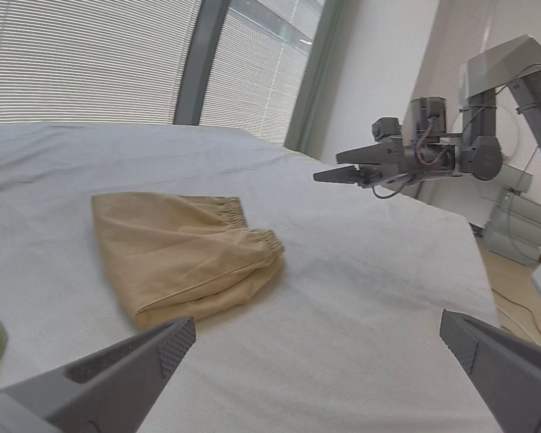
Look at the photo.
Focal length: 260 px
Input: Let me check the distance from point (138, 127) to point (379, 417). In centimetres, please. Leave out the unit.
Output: 123
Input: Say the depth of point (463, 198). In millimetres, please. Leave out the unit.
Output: 2180
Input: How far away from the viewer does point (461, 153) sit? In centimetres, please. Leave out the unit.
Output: 30
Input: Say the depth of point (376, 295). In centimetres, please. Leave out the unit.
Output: 39
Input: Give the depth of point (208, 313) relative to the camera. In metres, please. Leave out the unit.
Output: 0.29
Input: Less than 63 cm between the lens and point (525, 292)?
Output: no
